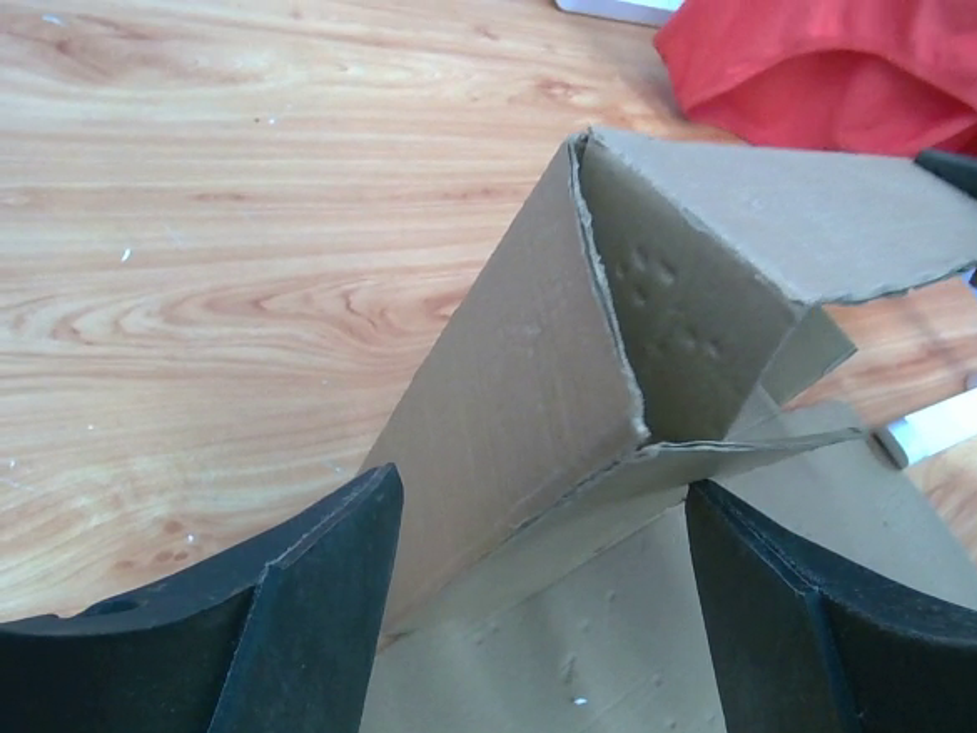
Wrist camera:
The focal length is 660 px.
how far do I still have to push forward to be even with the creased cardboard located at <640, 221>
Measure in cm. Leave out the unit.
1.7
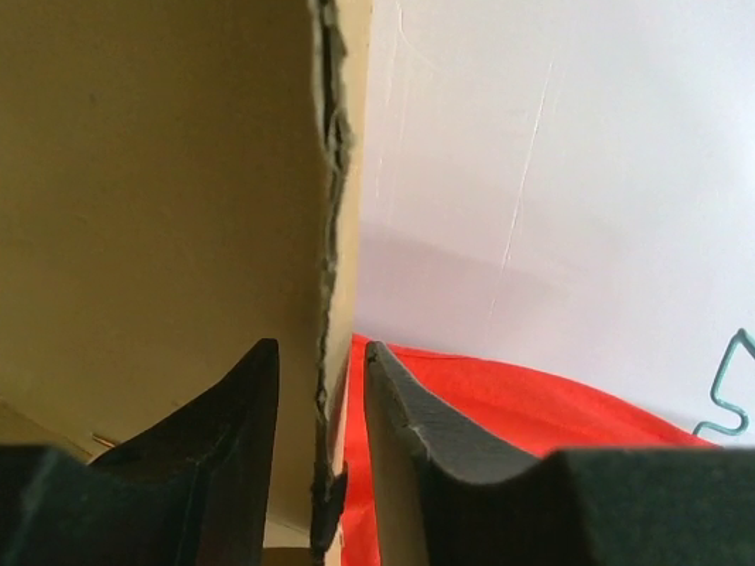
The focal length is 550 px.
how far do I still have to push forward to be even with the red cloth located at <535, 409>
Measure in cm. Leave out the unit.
12.8
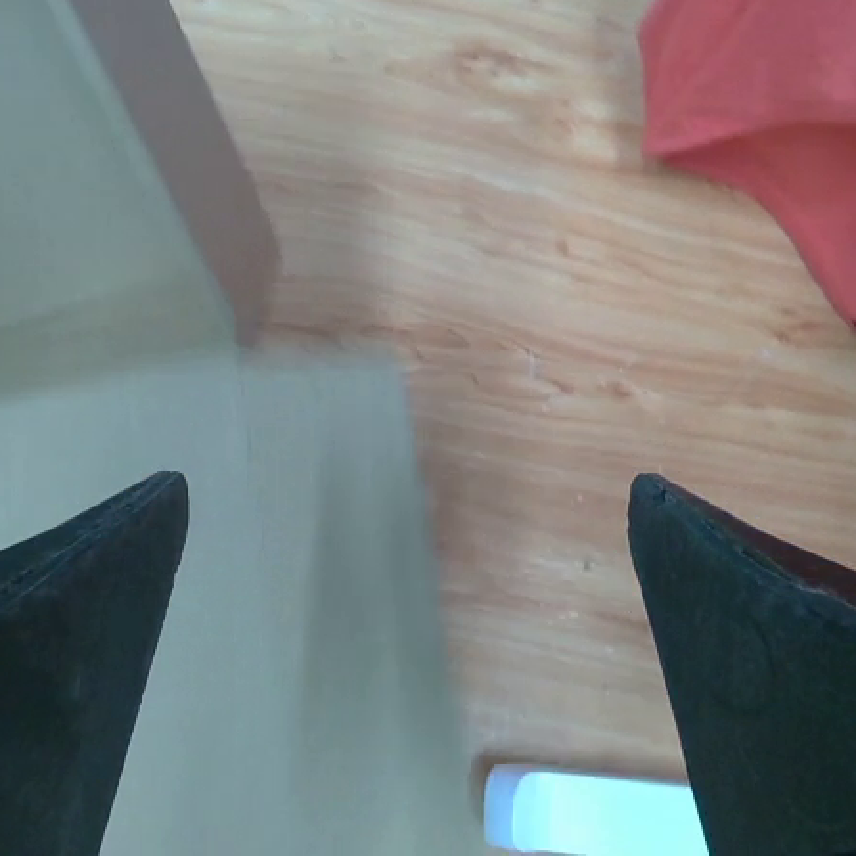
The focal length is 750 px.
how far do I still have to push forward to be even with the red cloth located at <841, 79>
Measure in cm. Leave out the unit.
21.1
